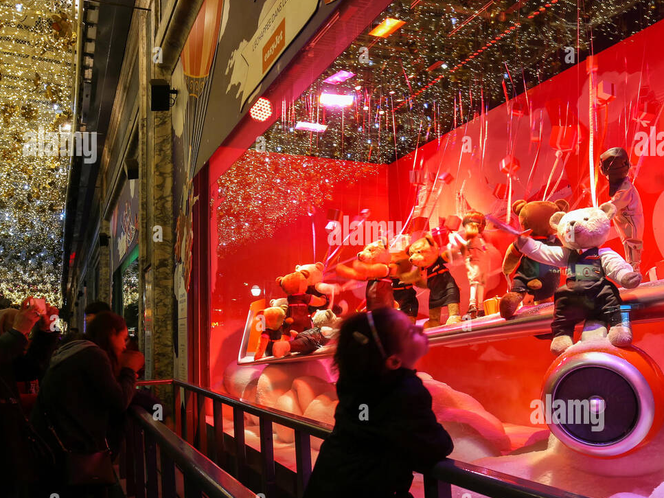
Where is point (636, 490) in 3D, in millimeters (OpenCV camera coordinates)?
(1048, 829, 2122)

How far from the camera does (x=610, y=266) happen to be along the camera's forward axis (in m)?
2.35

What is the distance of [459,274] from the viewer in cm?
549

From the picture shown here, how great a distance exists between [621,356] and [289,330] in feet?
12.0

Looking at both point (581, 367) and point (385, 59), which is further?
point (385, 59)

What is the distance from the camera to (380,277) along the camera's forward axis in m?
4.55

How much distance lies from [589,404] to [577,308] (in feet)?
1.34

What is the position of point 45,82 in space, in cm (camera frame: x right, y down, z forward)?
(-439, -256, 1013)

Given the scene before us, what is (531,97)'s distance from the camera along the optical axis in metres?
5.28

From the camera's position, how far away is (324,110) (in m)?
6.13

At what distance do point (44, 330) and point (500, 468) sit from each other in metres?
2.64

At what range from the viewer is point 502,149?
5.53 m

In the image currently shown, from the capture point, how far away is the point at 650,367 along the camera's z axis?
2089mm

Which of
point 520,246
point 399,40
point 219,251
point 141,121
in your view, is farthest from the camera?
point 141,121

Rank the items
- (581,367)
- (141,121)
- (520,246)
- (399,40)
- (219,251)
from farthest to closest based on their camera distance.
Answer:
(141,121), (219,251), (399,40), (520,246), (581,367)

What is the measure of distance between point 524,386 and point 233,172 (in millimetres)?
3411

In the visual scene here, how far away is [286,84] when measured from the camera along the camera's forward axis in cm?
376

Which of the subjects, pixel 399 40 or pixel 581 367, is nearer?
pixel 581 367

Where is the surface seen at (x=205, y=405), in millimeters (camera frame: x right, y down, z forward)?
(-985, 1226, 5013)

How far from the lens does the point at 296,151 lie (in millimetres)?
6975

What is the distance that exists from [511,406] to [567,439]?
264 cm

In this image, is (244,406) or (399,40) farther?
(399,40)

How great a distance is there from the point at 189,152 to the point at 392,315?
4864 millimetres
